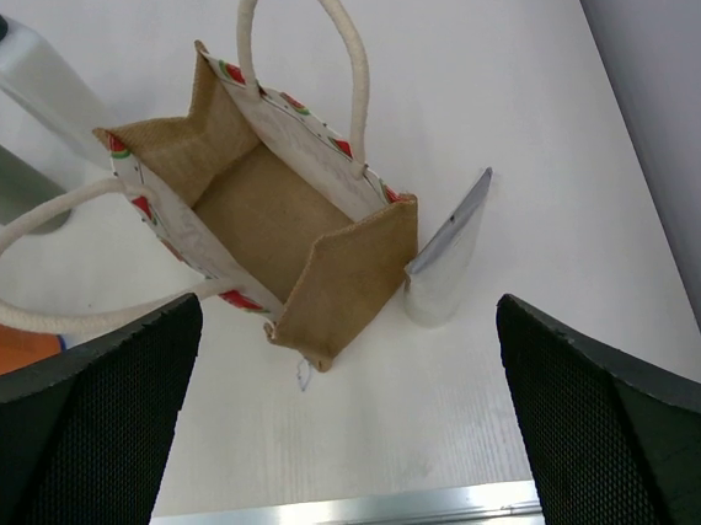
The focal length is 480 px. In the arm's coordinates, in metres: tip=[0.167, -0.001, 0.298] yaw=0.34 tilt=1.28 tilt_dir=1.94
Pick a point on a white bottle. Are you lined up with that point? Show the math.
White bottle: pixel (4, 48)
Spot straight below the gripper: (377, 391)
Error right in the image ≈ -0.283 m
Error up in the image ≈ 0.239 m
Image right, in the arm's axes = (cos(yaw), sin(yaw)) = (cos(0.34), sin(0.34)) = (0.943, 0.333)
Image up, in the arm's axes = (-sin(yaw), cos(yaw)) = (-0.333, 0.943)
Move = error right × image right + error up × image up = -0.283 × (0.943, 0.333) + 0.239 × (-0.333, 0.943) = (-0.346, 0.131) m
Goal = tip + move = (0.167, -0.001) + (-0.346, 0.131) = (-0.179, 0.130) m
Distance to move = √((-0.346)² + 0.131²) = 0.370 m
Lined up (within 0.02 m)? 0.370 ≥ 0.02, so no
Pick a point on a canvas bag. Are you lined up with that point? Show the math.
Canvas bag: pixel (272, 204)
Spot straight below the gripper: (377, 391)
Error right in the image ≈ -0.101 m
Error up in the image ≈ 0.175 m
Image right, in the arm's axes = (cos(yaw), sin(yaw)) = (cos(0.34), sin(0.34)) = (0.943, 0.333)
Image up, in the arm's axes = (-sin(yaw), cos(yaw)) = (-0.333, 0.943)
Move = error right × image right + error up × image up = -0.101 × (0.943, 0.333) + 0.175 × (-0.333, 0.943) = (-0.154, 0.131) m
Goal = tip + move = (0.167, -0.001) + (-0.154, 0.131) = (0.013, 0.130) m
Distance to move = √((-0.154)² + 0.131²) = 0.202 m
Lined up (within 0.02 m)? 0.202 ≥ 0.02, so no
